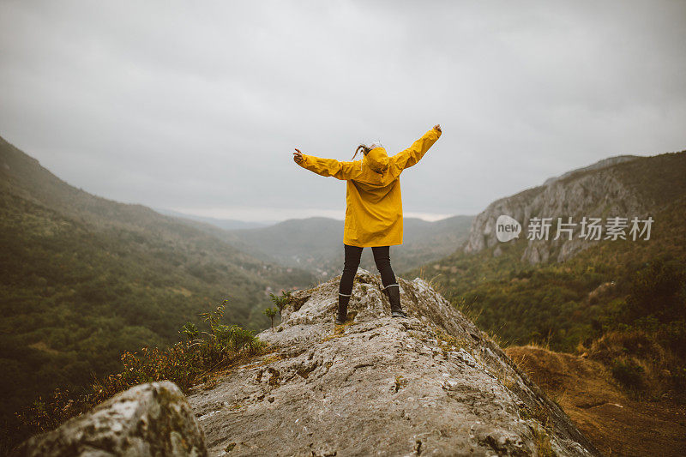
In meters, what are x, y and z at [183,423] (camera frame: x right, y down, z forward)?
(-1.09, 1.34, 1.80)

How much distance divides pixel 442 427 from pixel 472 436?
0.23 metres

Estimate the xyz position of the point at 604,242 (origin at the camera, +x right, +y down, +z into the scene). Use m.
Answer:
(39.79, 2.09, 40.09)

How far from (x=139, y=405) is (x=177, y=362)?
3186 mm

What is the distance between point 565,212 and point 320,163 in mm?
75162

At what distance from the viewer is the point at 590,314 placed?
22688 millimetres

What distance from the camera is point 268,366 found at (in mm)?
3758

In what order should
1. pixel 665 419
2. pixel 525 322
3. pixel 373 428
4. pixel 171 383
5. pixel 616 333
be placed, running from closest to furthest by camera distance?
1. pixel 171 383
2. pixel 373 428
3. pixel 665 419
4. pixel 616 333
5. pixel 525 322

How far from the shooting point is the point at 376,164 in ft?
13.1

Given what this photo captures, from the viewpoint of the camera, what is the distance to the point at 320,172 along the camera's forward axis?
4.17 metres

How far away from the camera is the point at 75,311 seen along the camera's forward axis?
62000mm

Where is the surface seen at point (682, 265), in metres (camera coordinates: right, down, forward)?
(22.86, 2.49, 17.73)

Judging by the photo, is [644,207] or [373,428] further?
[644,207]

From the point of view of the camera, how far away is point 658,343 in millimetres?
8430

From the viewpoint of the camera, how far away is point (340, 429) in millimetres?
2420

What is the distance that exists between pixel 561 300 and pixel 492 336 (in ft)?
96.3

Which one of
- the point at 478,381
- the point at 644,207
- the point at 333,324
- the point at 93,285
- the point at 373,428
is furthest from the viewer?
the point at 93,285

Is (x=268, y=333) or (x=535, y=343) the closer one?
(x=268, y=333)

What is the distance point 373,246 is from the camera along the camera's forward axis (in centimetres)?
438

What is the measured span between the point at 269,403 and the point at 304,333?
159 cm

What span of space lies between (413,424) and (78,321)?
85182mm

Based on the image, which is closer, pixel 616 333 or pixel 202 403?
pixel 202 403

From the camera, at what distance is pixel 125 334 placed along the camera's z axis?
60.3 metres
